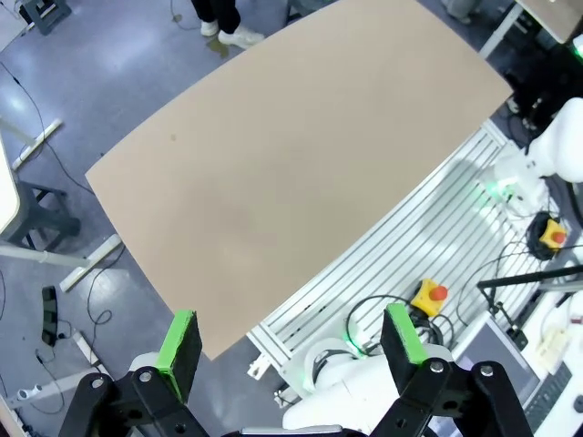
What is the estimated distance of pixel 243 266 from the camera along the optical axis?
0.742 m

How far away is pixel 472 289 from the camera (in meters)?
0.872

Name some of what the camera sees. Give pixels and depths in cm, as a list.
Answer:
- yellow emergency stop [430,296]: 79.7 cm
- beige table [301,156]: 79.2 cm

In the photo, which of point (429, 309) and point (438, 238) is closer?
point (429, 309)

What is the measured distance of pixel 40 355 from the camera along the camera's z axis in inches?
59.35

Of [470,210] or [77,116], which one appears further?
[77,116]

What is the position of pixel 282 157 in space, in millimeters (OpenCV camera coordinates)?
(-17, -163, 791)

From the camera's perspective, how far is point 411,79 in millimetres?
843

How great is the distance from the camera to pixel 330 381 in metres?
0.573

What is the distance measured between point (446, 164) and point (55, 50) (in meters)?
2.887

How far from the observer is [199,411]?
1480 millimetres

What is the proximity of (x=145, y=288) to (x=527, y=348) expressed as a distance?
170.5 cm

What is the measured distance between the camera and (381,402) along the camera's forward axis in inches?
17.49

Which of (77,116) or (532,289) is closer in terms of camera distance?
(532,289)

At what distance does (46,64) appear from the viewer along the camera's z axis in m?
1.909

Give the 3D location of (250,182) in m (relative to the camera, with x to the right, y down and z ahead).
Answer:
(-0.095, -0.102, 0.779)

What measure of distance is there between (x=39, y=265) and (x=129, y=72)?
1.370 m

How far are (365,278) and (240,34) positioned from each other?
163.3cm
